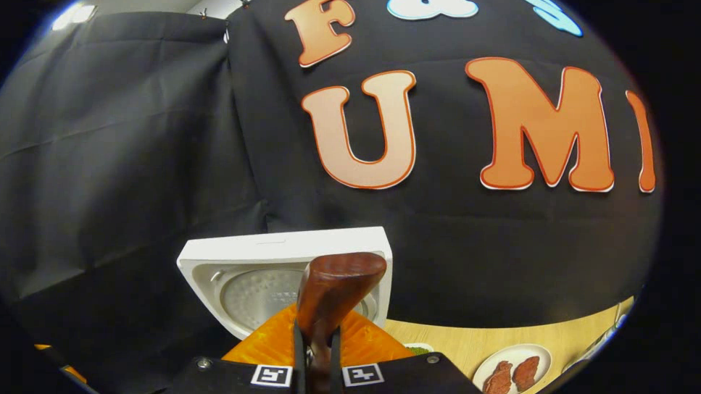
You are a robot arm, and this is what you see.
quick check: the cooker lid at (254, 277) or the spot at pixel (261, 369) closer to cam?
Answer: the spot at pixel (261, 369)
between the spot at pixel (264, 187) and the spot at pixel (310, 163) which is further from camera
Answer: That's the spot at pixel (264, 187).
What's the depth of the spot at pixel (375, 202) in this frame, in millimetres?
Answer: Estimated at 579mm.
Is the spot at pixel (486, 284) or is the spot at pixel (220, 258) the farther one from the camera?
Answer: The spot at pixel (486, 284) is farther.
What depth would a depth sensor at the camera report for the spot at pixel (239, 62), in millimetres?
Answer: Depth: 653mm.
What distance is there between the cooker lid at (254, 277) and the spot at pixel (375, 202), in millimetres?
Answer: approx 407mm
